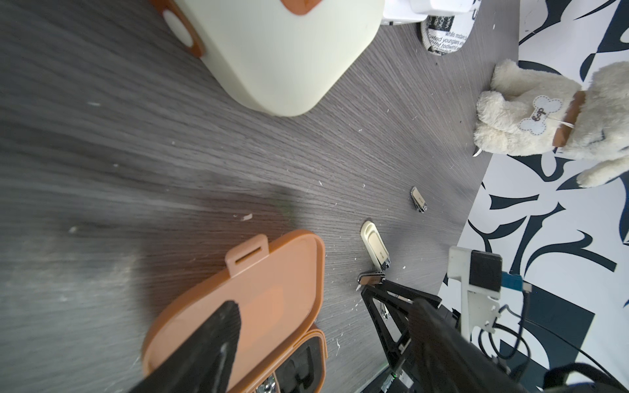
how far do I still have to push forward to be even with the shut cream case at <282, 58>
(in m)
0.045
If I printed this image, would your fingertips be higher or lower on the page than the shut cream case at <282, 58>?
lower
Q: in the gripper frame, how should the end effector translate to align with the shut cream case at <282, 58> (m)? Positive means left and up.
(+0.016, +0.093)
